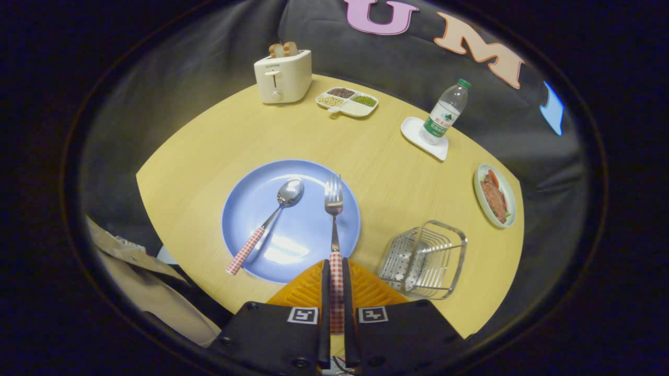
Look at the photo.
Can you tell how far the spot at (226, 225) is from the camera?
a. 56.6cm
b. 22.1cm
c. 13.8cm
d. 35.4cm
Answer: b. 22.1cm
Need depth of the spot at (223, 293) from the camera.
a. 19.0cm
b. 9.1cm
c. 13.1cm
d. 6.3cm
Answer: a. 19.0cm
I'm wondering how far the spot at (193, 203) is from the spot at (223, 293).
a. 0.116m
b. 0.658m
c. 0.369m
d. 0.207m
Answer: d. 0.207m
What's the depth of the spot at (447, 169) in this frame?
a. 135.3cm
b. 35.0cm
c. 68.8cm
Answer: b. 35.0cm
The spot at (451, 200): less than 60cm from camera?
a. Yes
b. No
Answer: a. Yes
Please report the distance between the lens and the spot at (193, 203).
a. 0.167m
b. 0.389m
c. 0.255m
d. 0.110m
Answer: c. 0.255m
